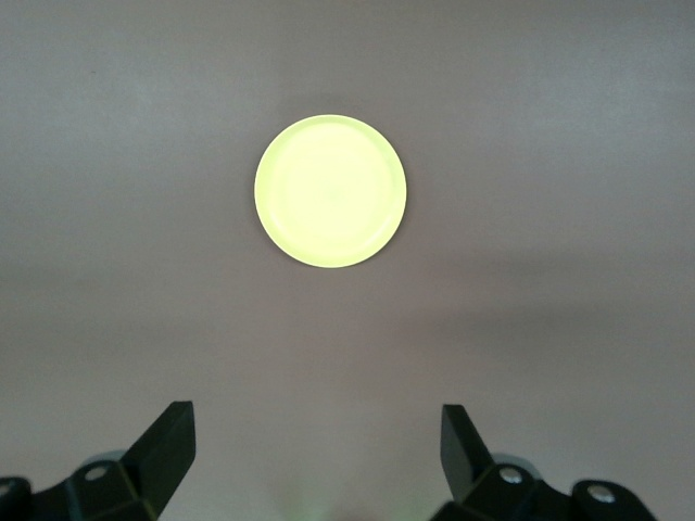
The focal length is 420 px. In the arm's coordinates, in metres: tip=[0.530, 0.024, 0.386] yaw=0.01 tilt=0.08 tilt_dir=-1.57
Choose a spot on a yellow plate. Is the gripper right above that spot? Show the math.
Yellow plate: pixel (329, 190)
Going straight down, the gripper lands at: (339, 249)
Offset right in the image ~ -0.010 m
Offset up in the image ~ 0.075 m
Image right, in the arm's axes = (cos(yaw), sin(yaw)) = (cos(0.01), sin(0.01)) = (1.000, 0.010)
Image up, in the arm's axes = (-sin(yaw), cos(yaw)) = (-0.010, 1.000)
Move = offset right * image right + offset up * image up = -0.010 * (1.000, 0.010) + 0.075 * (-0.010, 1.000) = (-0.011, 0.075) m
Goal = tip + move = (0.530, 0.024) + (-0.011, 0.075) = (0.519, 0.099) m
Length of the move = sqrt((-0.011)**2 + 0.075**2) = 0.076 m
Lined up (within 0.02 m)? 0.076 >= 0.02, so no
